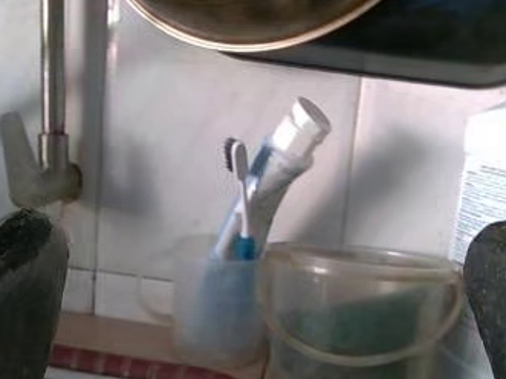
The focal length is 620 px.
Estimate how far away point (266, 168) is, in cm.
37.1
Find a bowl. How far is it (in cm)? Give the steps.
Location: (358, 317)
Edges: (266, 327), (440, 337)
Span in the image = sqrt((440 - 266)^2 + (337 - 327)^2) = 174 px
Actual span ≈ 10.0 cm
Distance = focal length * actual span / span in the image = 620 * 10.0 / 174 = 35.6 cm
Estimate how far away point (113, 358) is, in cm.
43.0
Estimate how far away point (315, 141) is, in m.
0.364
